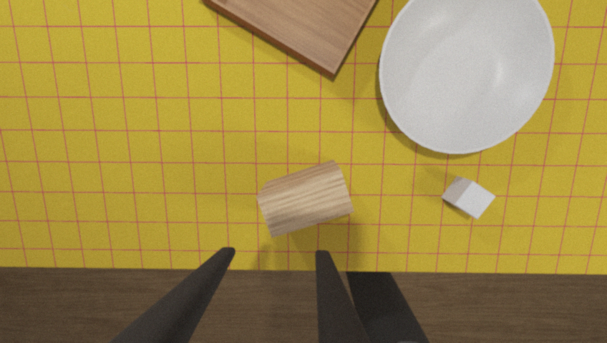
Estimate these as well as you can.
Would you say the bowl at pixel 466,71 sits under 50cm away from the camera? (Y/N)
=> Y
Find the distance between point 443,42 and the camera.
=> about 28.7cm
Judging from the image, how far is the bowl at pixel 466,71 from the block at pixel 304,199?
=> about 23.0cm
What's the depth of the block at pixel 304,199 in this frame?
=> about 25.4cm
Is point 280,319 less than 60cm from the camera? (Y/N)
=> N
